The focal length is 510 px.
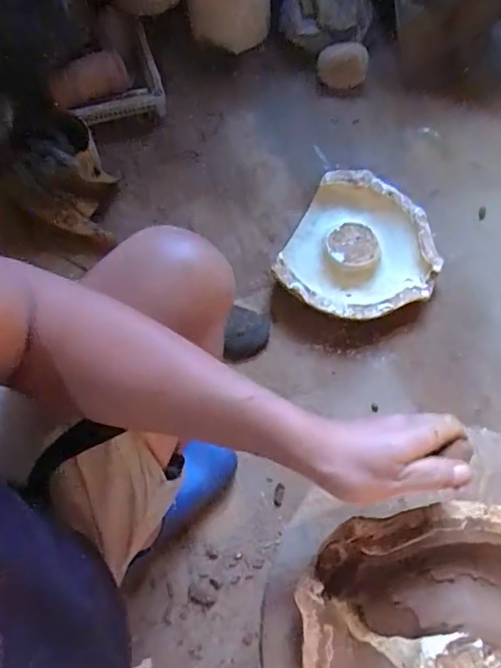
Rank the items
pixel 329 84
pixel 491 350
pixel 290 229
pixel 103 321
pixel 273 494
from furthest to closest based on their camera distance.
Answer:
pixel 329 84 → pixel 290 229 → pixel 491 350 → pixel 273 494 → pixel 103 321

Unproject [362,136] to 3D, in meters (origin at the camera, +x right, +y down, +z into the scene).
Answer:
(0.242, -0.428, 1.122)

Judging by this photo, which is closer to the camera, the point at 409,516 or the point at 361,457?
the point at 361,457

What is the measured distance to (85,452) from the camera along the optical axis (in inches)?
16.66

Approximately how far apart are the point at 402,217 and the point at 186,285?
617mm

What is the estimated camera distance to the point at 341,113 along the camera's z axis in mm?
1134

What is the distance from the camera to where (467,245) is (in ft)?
3.294

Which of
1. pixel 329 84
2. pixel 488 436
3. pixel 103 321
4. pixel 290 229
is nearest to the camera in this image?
pixel 103 321

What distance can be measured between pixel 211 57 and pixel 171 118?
20.6 centimetres

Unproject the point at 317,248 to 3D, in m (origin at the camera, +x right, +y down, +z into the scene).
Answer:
(0.128, -0.162, 0.978)

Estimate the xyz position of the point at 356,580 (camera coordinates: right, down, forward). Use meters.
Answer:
(0.092, 0.213, 0.443)

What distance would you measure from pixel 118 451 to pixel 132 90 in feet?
2.873

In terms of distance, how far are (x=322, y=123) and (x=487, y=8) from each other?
0.403 metres

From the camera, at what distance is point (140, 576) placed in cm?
75.1

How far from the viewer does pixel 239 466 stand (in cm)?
82.5

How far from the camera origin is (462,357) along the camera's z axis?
0.893 m

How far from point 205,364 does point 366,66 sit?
1019mm

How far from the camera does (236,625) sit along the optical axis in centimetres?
73.1

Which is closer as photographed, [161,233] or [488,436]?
[161,233]

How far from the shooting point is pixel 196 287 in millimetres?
456

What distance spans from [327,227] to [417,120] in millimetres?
364

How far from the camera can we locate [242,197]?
3.505ft
